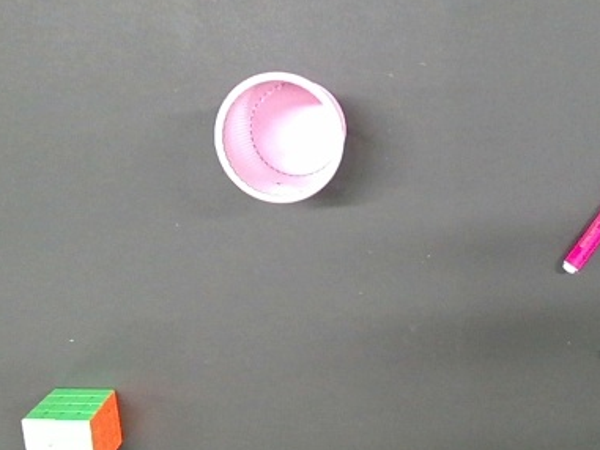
Quick sanity check: the surface at column 76, row 136 more than 300 mm out from the camera? Answer yes or no. Answer: Yes.
Find the distance between the surface at column 356, row 36 and the camera. Answer: Approximately 509 mm.
Is the camera more than 1000 mm away from the surface at column 82, row 11? Answer yes or no. Answer: No.
Estimate depth: the surface at column 145, row 22. Answer: Approximately 529 mm.
The surface at column 68, row 353 — depth? Answer: Approximately 605 mm.
What is the true 3D distance from the surface at column 356, row 36 to the surface at column 49, row 373? Answer: Approximately 427 mm.
which one is more distant the surface at column 230, row 114 or the surface at column 49, row 373 Answer: The surface at column 49, row 373.
